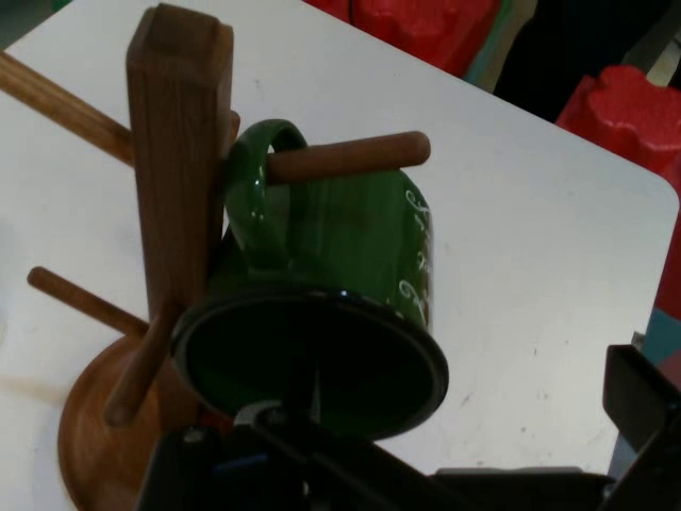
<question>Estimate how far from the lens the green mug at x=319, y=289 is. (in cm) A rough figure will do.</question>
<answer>18 cm</answer>
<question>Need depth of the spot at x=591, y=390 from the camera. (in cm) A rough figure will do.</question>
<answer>49 cm</answer>
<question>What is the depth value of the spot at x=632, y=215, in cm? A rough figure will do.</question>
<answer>60 cm</answer>
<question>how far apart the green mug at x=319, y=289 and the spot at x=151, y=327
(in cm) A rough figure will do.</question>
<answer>8 cm</answer>
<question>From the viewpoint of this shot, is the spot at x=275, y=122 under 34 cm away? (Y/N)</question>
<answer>Y</answer>
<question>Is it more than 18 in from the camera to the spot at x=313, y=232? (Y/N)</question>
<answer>N</answer>
